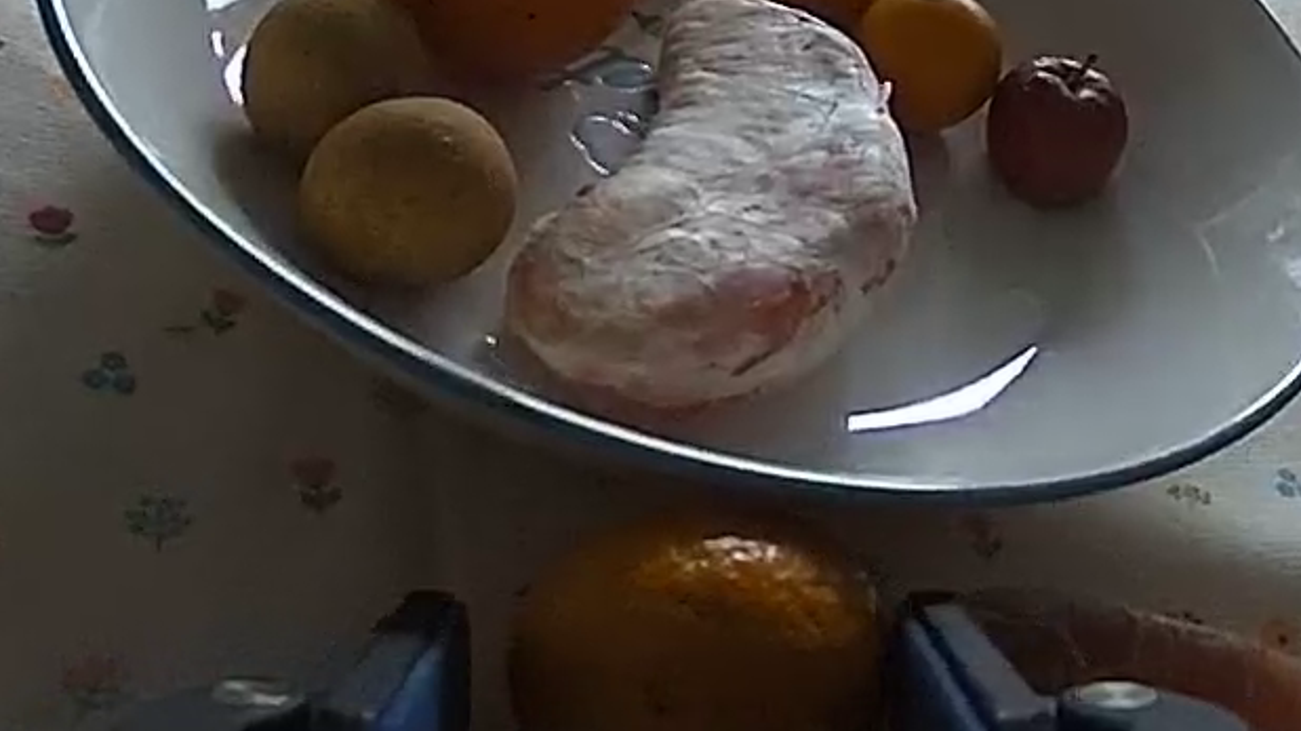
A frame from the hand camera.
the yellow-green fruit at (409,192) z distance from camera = 198 millimetres.
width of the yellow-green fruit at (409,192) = 28 millimetres.
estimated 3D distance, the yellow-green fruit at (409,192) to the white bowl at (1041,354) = 98 millimetres.
